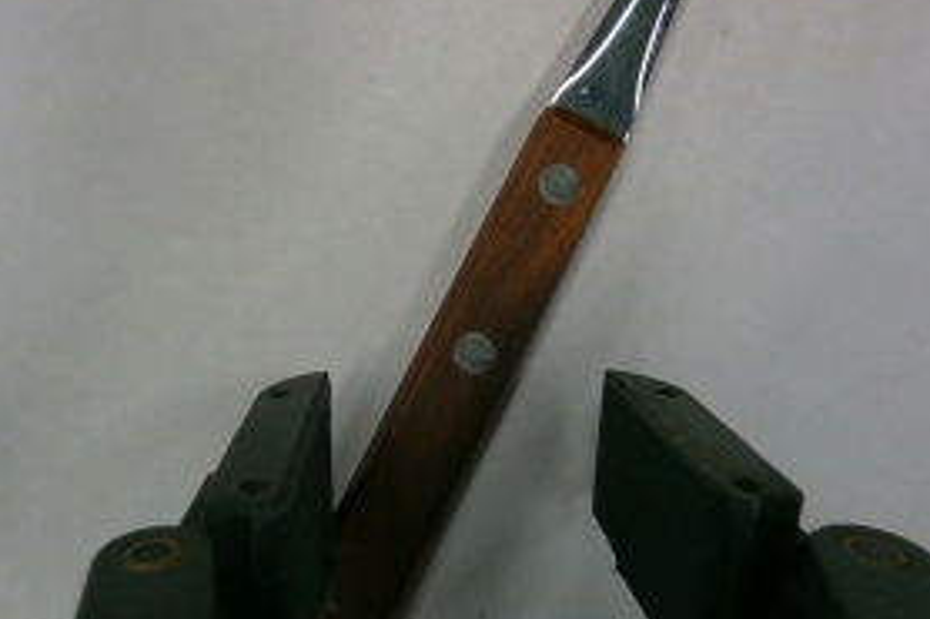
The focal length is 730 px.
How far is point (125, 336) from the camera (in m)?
0.115
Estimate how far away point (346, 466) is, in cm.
11.4
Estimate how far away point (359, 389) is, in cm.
11.5
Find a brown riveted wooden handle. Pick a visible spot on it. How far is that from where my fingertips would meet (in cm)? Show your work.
Where the fingertips would meet: at (469, 427), depth ≈ 11.4 cm
Brown riveted wooden handle: at (439, 419), depth ≈ 10.8 cm
Forward = object depth - fingertip depth = 10.8 - 11.4 = -0.6 cm
Right of the fingertips ≈ -0.5 cm
Down from the fingertips ≈ -0.1 cm
Distance = √(forward² + right² + down²) = √((-0.6)² + (-0.5)² + (-0.1)²) = 0.8 cm
